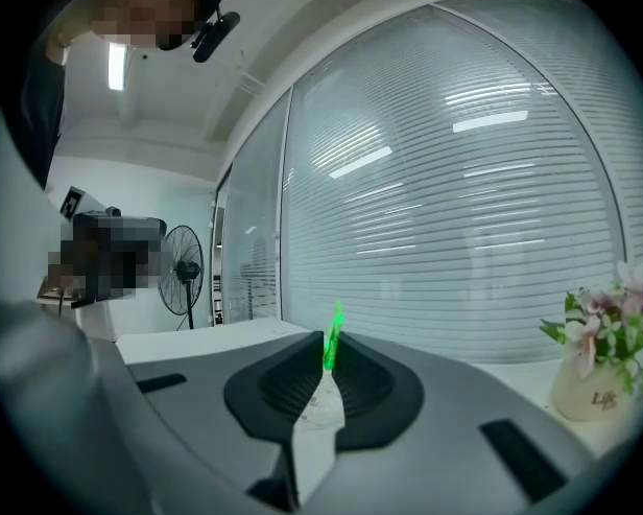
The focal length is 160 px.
Query: Compute the depth of pixel (209,298) in camera coordinates. Answer in centimeters. A rough figure will do. Return JSON.
Result: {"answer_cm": 182}
Query: Compute the depth of pixel (455,239) in camera coordinates. Answer in centimeters. A rough figure will do. Return JSON.
Result: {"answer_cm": 28}
Query: Compute the depth of pixel (238,139) in camera coordinates. Answer in centimeters. A rough figure will do. Return JSON.
Result: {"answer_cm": 139}
Query: Compute the depth of pixel (235,317) in camera coordinates. Answer in centimeters. A rough figure will do. Return JSON.
Result: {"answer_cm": 109}
Query: Compute the depth of pixel (242,258) in camera coordinates. Answer in centimeters. A rough figure will do. Return JSON.
Result: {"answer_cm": 99}
Query: Compute the depth of pixel (366,303) in camera coordinates. Answer in centimeters. A rough figure will do. Return JSON.
Result: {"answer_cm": 43}
Query: What's the depth of pixel (374,165) in this frame in centimeters? A rough figure will do. Return JSON.
Result: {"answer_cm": 42}
